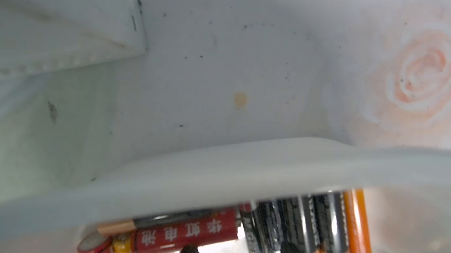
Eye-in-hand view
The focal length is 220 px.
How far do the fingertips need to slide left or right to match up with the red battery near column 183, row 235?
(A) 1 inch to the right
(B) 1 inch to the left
B
